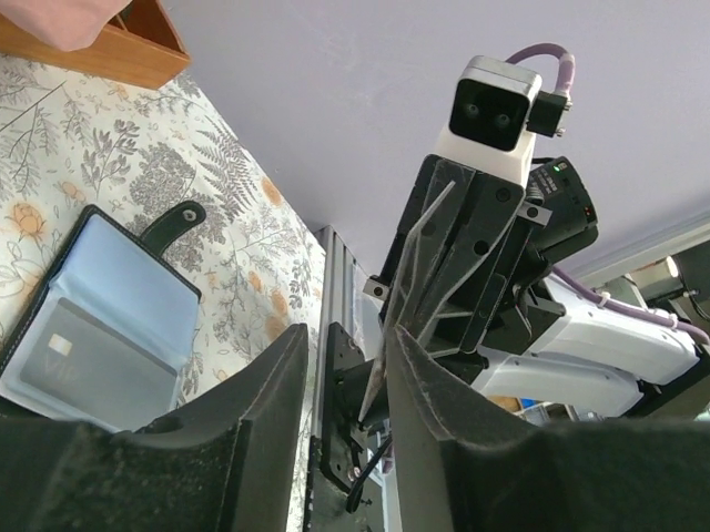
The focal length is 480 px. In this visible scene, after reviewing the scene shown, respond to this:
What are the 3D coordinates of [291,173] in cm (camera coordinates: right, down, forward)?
(-9.1, -13.3, 68.7)

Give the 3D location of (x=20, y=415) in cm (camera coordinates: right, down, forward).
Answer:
(-15.0, 6.7, 21.0)

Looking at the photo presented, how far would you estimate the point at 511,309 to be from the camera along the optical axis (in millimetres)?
368

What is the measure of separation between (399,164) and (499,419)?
24.92 inches

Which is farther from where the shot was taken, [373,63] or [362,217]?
[362,217]

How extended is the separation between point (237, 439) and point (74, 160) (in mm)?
328

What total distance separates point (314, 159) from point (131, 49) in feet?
1.057

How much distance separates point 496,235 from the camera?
0.832ft

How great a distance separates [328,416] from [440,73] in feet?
1.441

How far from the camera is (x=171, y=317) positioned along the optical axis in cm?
32.0

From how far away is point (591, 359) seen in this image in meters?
0.445

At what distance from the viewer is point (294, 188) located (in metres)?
0.702

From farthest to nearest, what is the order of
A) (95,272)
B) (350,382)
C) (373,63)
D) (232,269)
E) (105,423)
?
1. (373,63)
2. (350,382)
3. (232,269)
4. (95,272)
5. (105,423)

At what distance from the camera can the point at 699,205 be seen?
0.734 metres

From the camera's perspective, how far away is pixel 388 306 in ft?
0.924

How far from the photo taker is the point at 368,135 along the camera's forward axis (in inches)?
25.88

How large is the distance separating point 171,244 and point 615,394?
0.447 m

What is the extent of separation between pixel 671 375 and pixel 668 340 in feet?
0.149

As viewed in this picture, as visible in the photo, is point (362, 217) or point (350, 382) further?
point (362, 217)

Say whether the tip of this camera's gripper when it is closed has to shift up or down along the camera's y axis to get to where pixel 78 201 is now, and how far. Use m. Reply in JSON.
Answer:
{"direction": "up", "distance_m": 0.063}

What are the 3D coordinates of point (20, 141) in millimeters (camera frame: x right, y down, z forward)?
(-205, -77, 290)

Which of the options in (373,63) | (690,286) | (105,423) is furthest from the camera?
(690,286)

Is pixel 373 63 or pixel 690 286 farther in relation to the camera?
pixel 690 286

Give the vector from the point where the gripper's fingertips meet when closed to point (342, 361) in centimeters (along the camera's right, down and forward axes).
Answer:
(-1.2, 8.8, 38.7)

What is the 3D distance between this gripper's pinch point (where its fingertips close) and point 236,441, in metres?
0.088

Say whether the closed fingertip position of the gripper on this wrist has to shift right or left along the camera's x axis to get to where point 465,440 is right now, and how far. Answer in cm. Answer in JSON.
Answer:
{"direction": "right", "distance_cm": 1.8}

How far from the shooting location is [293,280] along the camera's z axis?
0.546 m
